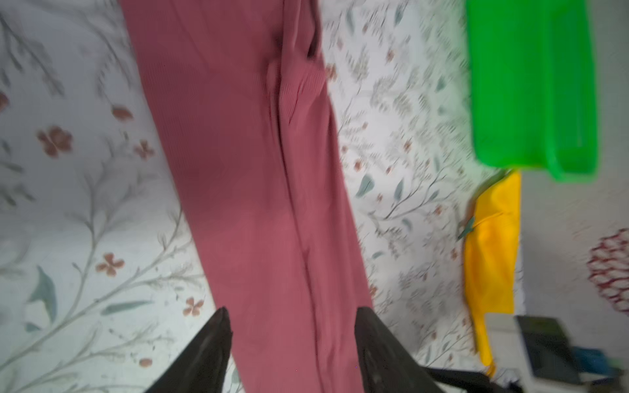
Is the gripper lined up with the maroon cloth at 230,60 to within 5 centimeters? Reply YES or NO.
NO
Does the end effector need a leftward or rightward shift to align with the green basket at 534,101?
right
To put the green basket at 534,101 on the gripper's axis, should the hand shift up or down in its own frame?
up
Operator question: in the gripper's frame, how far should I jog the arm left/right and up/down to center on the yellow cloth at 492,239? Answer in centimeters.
30 centimeters to the right, then 12 centimeters down
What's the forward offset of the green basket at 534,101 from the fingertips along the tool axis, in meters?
0.27 meters
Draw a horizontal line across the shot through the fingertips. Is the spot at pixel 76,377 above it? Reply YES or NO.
NO
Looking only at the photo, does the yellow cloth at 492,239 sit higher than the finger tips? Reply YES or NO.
YES
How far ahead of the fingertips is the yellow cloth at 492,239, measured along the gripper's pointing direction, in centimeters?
21 centimeters
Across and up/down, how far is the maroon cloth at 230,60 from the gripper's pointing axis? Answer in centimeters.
6 centimeters to the left, then 10 centimeters up
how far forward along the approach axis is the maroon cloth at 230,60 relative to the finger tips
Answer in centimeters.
14 centimeters
